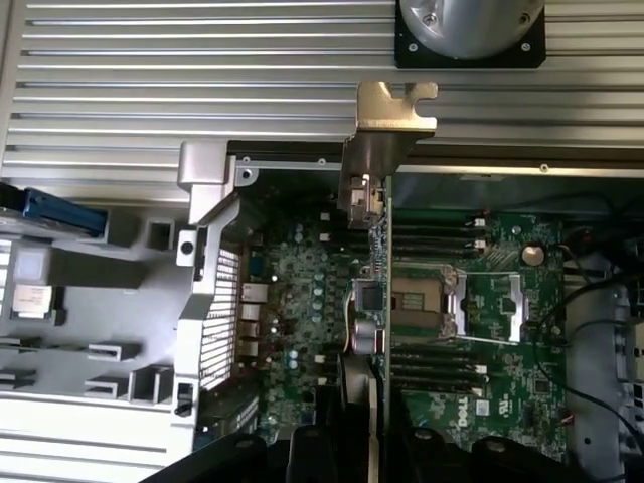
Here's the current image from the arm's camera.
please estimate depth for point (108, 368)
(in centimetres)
The depth is 42 centimetres.
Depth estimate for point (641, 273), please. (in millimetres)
Roughly 313 millimetres from the viewpoint.
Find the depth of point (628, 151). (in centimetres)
I'd say 24 centimetres.
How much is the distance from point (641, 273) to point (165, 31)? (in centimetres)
The distance is about 55 centimetres.
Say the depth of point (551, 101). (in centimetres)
About 42 centimetres from the camera.
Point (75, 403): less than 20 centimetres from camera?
no
